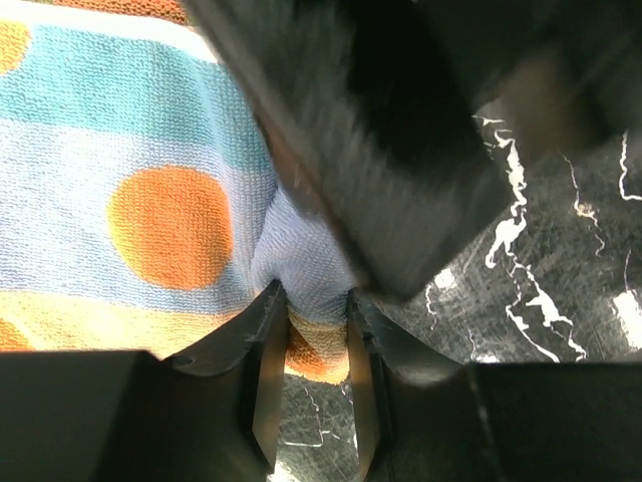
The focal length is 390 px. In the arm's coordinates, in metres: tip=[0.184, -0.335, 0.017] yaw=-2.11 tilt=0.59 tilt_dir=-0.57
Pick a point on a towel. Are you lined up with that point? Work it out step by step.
Towel: pixel (147, 216)
Spot straight below the gripper: (317, 295)
Error right in the image ≈ -0.059 m
Error up in the image ≈ 0.031 m
Image right, in the arm's axes = (cos(yaw), sin(yaw)) = (cos(-2.11), sin(-2.11)) = (-0.513, -0.858)
Image up, in the arm's axes = (-sin(yaw), cos(yaw)) = (0.858, -0.513)
Move = error right * image right + error up * image up = -0.059 * (-0.513, -0.858) + 0.031 * (0.858, -0.513) = (0.057, 0.035) m
Target = tip + move = (0.184, -0.335) + (0.057, 0.035) = (0.241, -0.300) m
Distance to move = sqrt(0.057^2 + 0.035^2) = 0.067 m
Lined up (within 0.02 m)? 0.067 >= 0.02, so no
